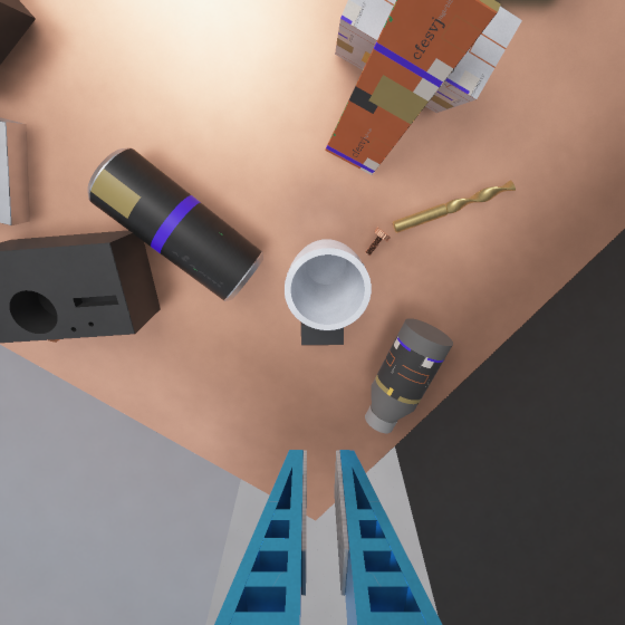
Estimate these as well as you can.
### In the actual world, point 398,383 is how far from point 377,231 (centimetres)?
14 centimetres

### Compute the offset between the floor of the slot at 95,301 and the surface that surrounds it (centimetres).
1 centimetre

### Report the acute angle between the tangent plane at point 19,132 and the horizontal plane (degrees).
90 deg

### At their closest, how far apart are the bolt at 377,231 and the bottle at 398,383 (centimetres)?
7 centimetres

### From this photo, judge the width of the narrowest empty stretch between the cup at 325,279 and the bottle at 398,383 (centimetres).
6 centimetres

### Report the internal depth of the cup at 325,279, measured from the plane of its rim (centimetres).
7 centimetres

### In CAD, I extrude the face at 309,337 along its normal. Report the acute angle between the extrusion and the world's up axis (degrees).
0 deg

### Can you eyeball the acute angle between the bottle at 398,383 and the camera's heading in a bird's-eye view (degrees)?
19 deg

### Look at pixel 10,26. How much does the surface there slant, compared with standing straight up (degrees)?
0 deg

